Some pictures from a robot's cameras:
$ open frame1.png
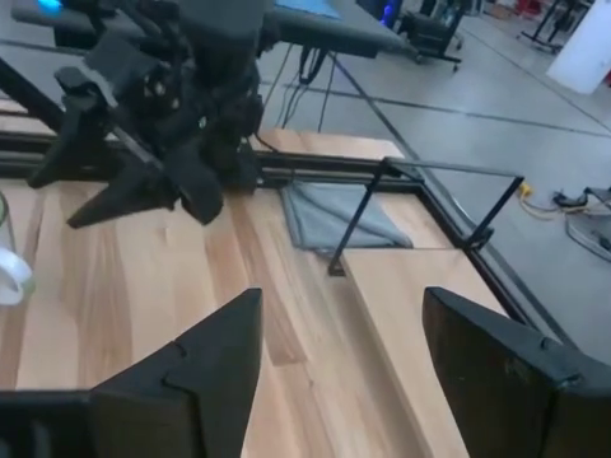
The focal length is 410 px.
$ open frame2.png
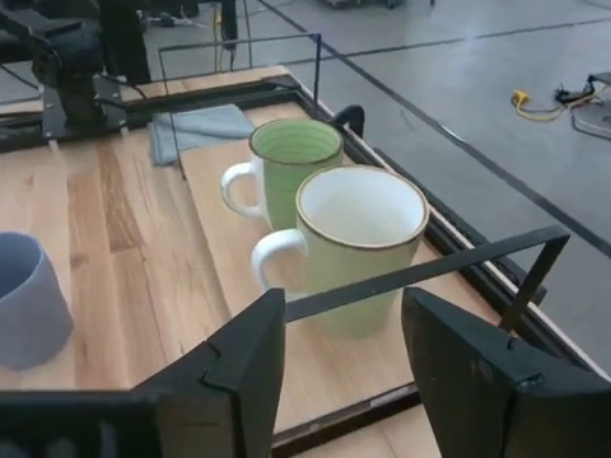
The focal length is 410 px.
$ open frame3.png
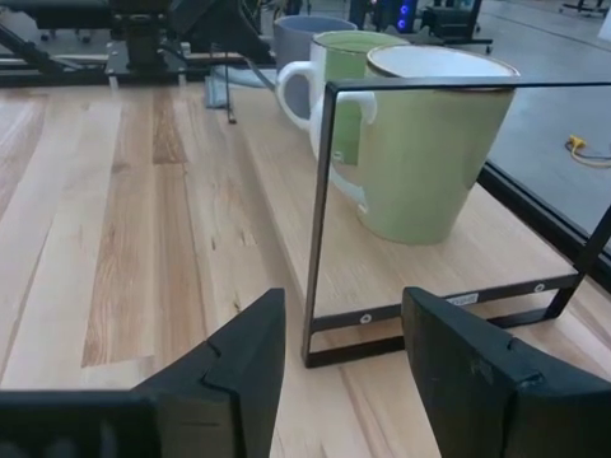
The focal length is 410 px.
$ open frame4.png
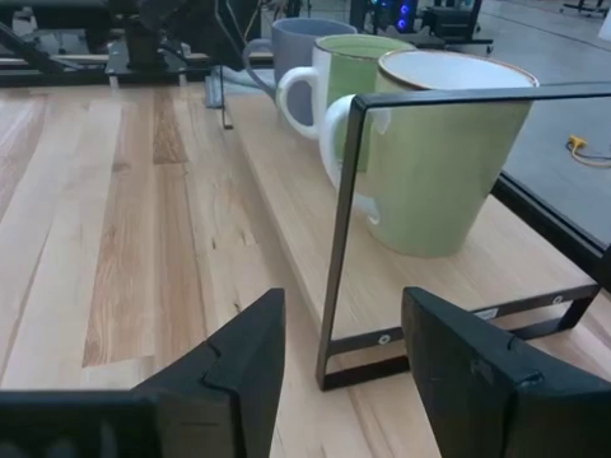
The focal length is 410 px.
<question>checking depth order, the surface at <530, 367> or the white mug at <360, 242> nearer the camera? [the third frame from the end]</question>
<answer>surface at <530, 367></answer>
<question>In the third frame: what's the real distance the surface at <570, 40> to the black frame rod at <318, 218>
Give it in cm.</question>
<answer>637.7</answer>
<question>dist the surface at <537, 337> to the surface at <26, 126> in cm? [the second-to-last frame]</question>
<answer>61.1</answer>
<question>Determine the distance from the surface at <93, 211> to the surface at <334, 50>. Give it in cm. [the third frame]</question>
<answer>26.2</answer>
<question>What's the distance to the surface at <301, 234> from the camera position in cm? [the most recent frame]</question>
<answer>30.2</answer>
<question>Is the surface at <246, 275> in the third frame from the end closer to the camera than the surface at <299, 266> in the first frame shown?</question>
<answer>Yes</answer>
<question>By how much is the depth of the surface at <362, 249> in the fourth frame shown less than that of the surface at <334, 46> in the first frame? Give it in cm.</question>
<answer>64.9</answer>
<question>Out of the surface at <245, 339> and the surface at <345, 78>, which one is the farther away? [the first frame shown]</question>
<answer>surface at <345, 78></answer>
